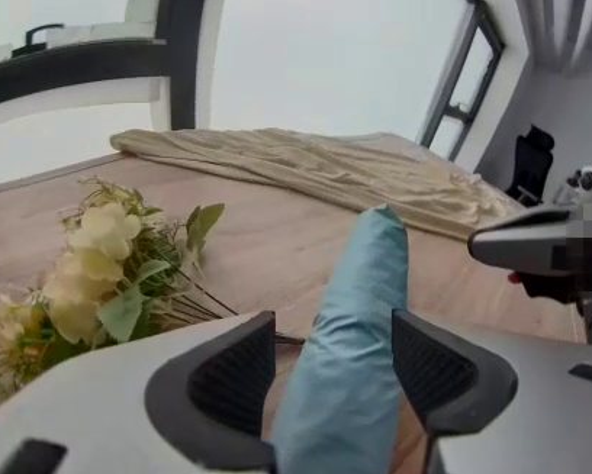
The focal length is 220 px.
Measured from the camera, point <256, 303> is 19 cm away.
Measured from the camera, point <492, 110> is 147 cm away.
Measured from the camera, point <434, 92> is 120 cm away.
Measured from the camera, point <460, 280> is 23 cm away.
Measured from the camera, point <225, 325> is 8 cm away.
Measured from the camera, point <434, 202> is 35 cm away.
